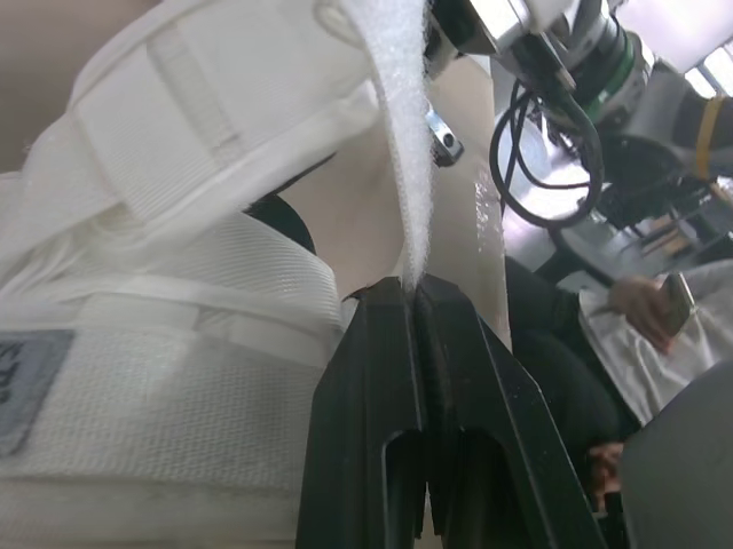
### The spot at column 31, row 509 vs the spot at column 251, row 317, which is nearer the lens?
The spot at column 31, row 509

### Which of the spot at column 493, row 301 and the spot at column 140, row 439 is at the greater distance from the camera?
The spot at column 493, row 301

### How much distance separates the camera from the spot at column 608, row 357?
86.9 cm

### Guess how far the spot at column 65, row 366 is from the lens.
7.1 cm

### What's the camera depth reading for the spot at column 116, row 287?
8.5 cm

